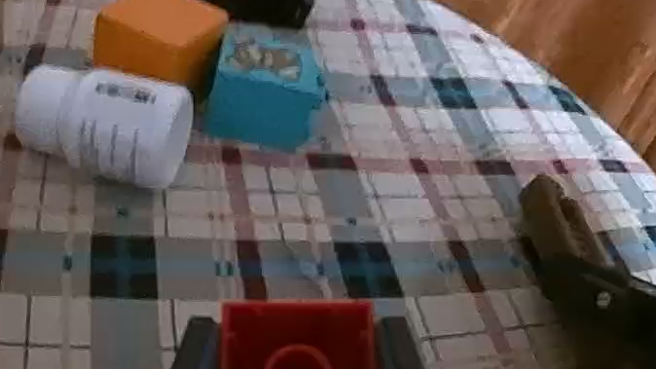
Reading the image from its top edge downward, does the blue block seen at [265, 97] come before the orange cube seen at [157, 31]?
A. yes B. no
B

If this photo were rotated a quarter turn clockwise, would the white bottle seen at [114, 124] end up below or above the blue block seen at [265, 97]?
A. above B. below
A

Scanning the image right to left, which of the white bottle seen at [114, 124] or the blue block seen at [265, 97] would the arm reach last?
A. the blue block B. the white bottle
B

